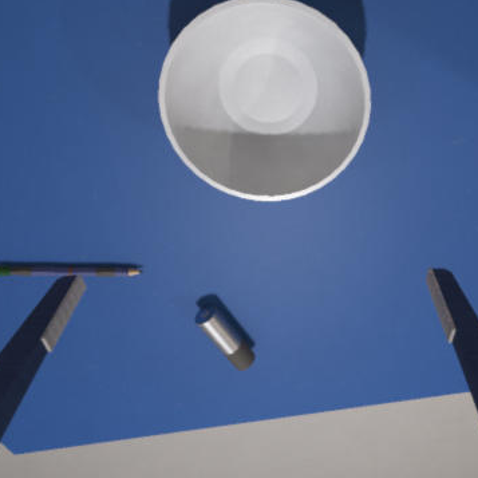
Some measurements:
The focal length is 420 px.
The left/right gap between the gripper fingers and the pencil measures 17.0 centimetres to the left.
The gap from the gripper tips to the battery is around 27.4 centimetres.
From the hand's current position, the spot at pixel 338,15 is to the right.
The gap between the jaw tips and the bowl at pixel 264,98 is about 17.8 centimetres.
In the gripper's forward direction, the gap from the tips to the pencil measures 16.7 centimetres.
